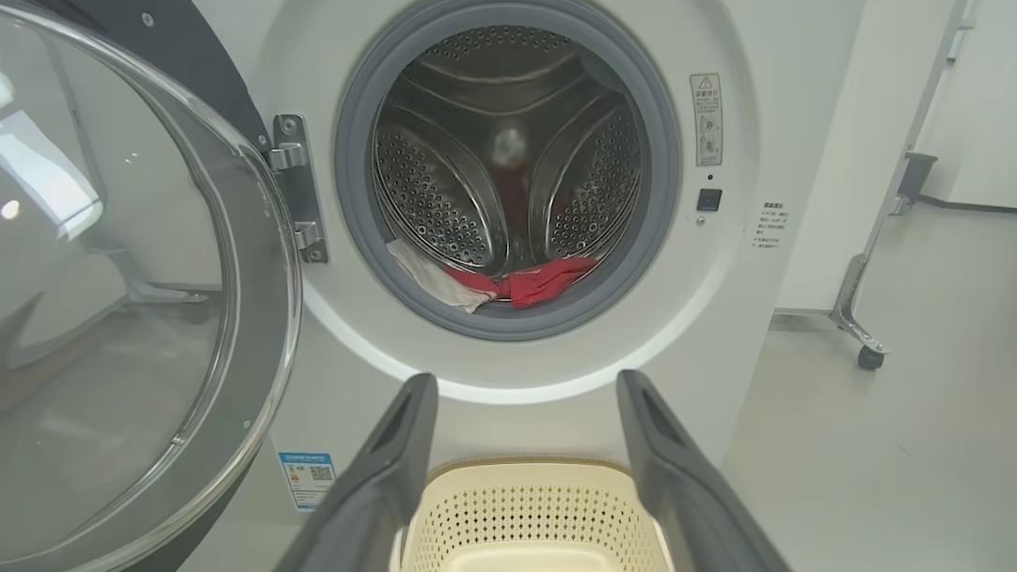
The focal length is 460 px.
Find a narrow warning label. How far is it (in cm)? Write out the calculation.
Position in the image: (704, 83)
Opposite edges: (705, 75), (711, 165)
Span in the image = √((711 − 705)² + (165 − 75)²) = 90 px
Physical span ≈ 7.5 cm
Distance = focal length × physical span ÷ span in the image = 460 × 7.5 ÷ 90 = 38.3 cm
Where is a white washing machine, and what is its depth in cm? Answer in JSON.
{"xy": [512, 125], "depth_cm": 67.7}
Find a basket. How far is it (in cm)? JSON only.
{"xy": [532, 567], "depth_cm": 55.3}
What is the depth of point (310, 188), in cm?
41.6
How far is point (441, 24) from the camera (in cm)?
35.0
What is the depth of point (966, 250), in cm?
192.3
